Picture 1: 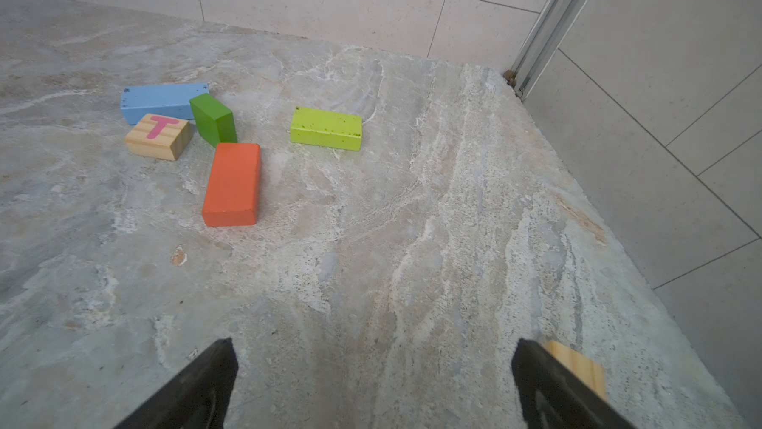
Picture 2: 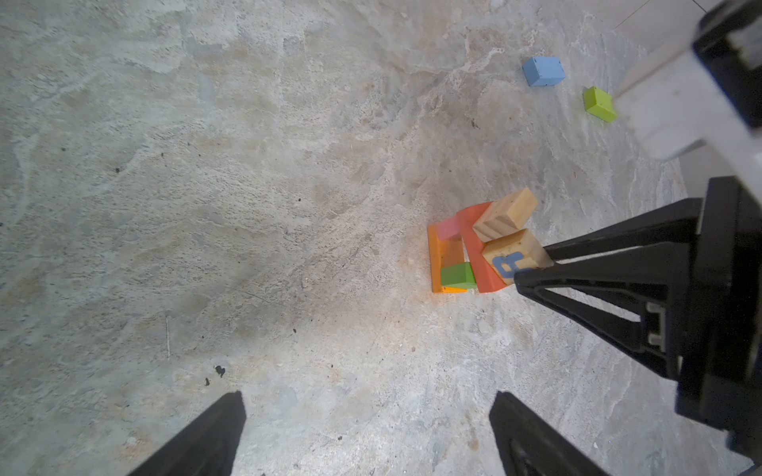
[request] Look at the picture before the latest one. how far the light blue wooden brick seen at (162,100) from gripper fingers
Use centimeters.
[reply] 24.8
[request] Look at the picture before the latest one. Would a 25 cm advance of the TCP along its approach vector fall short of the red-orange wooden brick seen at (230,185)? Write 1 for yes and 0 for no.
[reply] 0
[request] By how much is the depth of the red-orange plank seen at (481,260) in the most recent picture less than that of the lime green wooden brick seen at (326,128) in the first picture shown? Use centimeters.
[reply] 5.3
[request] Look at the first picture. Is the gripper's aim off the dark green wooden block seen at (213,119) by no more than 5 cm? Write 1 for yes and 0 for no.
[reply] 0
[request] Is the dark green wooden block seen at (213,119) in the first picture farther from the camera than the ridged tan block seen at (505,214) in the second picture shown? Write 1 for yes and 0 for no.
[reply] 1
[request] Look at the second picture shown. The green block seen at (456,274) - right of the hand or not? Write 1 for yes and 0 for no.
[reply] 1
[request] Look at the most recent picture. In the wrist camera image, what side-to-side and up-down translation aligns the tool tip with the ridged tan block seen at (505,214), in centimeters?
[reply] right: 8.7, then up: 3.3
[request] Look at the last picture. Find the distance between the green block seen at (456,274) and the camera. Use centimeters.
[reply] 21.1
